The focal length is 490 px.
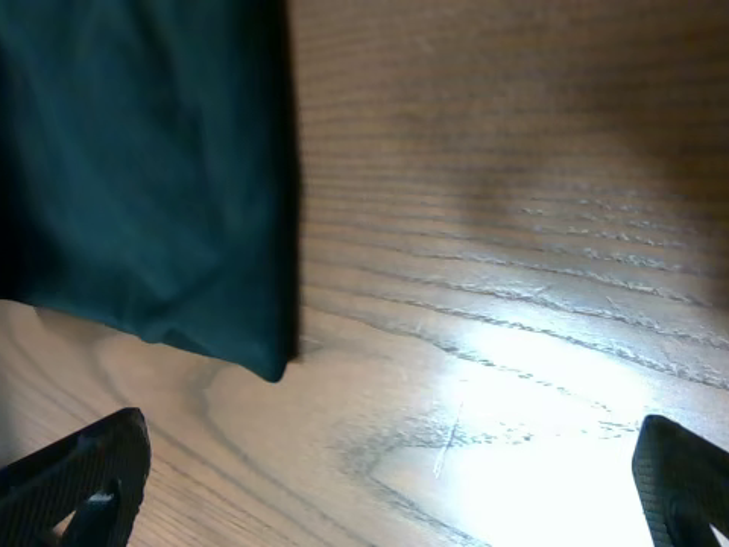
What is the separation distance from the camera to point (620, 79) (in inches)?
4.63

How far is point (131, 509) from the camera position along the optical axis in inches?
3.63

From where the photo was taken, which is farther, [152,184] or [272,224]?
[152,184]

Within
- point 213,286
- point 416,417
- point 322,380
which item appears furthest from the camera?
point 213,286

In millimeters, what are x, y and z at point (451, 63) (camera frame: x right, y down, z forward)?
(26, -61, 142)

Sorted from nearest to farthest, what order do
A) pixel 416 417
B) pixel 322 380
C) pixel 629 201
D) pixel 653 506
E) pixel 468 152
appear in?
1. pixel 653 506
2. pixel 629 201
3. pixel 468 152
4. pixel 416 417
5. pixel 322 380

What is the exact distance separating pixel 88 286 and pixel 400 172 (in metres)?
0.200

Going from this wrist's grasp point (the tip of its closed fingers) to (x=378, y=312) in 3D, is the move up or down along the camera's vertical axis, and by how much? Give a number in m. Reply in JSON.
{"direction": "up", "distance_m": 0.021}

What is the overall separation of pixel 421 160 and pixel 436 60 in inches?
1.16

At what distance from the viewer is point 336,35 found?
16.3 cm

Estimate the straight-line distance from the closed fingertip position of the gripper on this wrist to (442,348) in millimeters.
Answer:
67

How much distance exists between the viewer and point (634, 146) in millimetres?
118

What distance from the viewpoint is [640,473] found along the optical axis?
0.091 m

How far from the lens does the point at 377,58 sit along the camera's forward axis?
0.510 ft

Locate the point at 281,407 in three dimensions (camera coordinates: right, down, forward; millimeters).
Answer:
(-34, 56, 206)

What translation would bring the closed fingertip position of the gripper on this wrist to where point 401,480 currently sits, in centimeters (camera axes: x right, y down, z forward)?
(0.8, 4.0, 8.1)

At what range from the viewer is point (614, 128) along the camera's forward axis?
0.120 meters

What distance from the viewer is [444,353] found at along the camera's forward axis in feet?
0.518

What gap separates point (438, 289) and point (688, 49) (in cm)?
9.0

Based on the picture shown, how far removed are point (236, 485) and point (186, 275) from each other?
0.327ft

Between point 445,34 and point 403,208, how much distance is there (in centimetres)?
5.3

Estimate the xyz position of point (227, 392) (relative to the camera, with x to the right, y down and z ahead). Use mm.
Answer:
(-61, 54, 225)

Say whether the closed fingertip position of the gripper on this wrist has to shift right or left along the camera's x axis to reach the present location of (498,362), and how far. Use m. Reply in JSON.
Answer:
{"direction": "right", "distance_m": 0.036}

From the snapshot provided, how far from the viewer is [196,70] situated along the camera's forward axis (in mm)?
196

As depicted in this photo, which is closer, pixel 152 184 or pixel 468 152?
pixel 468 152

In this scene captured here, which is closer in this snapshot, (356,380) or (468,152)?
(468,152)

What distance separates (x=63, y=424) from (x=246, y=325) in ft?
0.685
